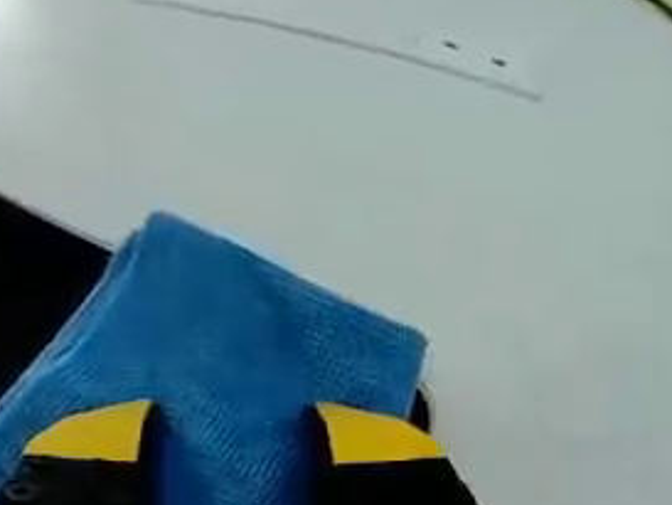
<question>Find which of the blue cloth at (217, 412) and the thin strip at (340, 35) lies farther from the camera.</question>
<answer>thin strip</answer>
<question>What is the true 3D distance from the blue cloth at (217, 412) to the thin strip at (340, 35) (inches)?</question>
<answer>10.9</answer>
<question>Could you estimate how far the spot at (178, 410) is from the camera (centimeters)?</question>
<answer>11.6</answer>
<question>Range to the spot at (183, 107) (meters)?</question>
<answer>0.244</answer>
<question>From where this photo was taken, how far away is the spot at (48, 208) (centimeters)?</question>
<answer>18.4</answer>
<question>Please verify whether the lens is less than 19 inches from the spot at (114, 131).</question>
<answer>yes</answer>
